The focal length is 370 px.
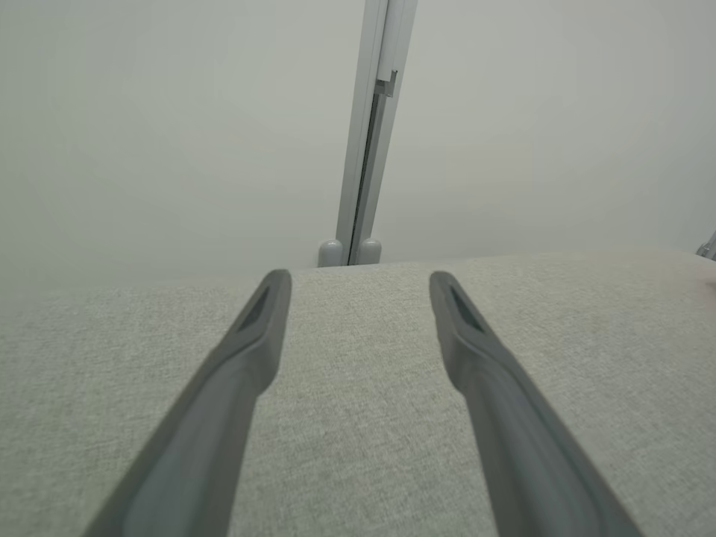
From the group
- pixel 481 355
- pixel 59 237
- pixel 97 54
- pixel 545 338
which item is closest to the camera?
pixel 481 355

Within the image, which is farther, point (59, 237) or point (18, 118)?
point (59, 237)

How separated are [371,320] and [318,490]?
0.386ft

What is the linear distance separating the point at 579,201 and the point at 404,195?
15.72 inches

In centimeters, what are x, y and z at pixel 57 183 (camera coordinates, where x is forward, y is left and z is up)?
(43.6, 35.8, 10.1)

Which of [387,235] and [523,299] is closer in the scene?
[523,299]

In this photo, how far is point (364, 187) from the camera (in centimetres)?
57.9

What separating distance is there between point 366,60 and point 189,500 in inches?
20.47

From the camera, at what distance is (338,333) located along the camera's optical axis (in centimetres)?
23.4

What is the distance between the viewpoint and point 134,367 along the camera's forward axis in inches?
7.70

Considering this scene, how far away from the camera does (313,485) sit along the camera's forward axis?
0.148m

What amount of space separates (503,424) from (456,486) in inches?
4.24

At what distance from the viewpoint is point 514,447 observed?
6.2 centimetres

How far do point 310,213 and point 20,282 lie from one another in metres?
0.392

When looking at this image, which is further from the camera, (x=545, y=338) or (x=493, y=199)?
(x=493, y=199)

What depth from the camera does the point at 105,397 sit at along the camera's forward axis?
0.578ft

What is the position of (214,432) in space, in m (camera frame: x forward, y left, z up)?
(0.062, 0.024, -0.028)

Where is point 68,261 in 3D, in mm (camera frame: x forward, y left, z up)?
(486, 382, 9)

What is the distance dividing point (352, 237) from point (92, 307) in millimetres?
417

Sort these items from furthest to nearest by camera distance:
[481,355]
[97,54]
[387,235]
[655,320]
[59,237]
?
[387,235] > [59,237] > [97,54] > [655,320] > [481,355]

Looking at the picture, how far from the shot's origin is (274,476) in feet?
0.492

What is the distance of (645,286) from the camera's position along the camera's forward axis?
33.6 cm

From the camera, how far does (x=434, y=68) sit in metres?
0.500
